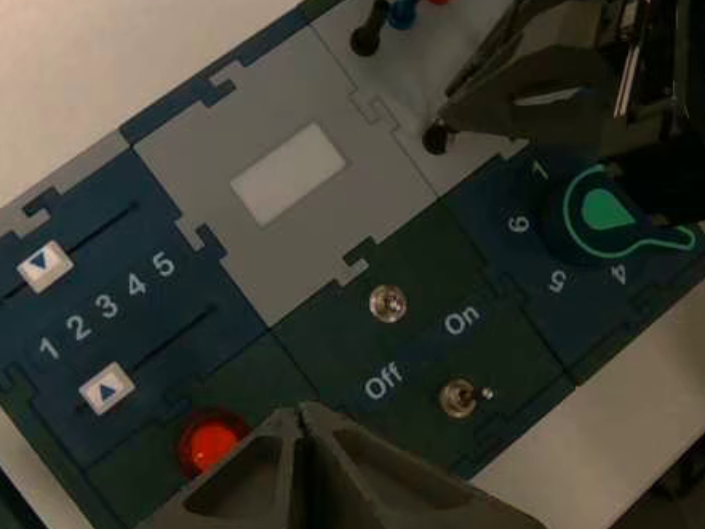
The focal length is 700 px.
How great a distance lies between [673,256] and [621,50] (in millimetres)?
163

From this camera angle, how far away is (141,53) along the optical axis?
1.286ft

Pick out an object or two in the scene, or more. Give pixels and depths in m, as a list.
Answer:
- plug (435, 139): 0.335 m

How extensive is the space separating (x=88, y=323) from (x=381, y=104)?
16.7 centimetres

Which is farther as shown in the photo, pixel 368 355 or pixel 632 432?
pixel 632 432

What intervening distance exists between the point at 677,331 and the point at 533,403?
158mm

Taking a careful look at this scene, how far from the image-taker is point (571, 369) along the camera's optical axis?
1.116 ft

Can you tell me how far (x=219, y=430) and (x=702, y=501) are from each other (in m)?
0.514

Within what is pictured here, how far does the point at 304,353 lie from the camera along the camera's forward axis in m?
0.308

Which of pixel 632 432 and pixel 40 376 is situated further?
pixel 632 432

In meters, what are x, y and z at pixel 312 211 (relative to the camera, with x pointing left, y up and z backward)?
(0.019, 0.024, -0.318)

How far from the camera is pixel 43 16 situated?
0.379 m

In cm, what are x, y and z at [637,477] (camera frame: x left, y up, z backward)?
(-16.7, -12.7, -43.0)

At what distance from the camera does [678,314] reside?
447mm

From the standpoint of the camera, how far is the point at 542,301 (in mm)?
342

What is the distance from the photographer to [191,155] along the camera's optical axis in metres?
0.306

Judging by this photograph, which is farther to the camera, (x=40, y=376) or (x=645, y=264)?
(x=645, y=264)

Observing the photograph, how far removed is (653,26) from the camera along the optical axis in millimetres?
217
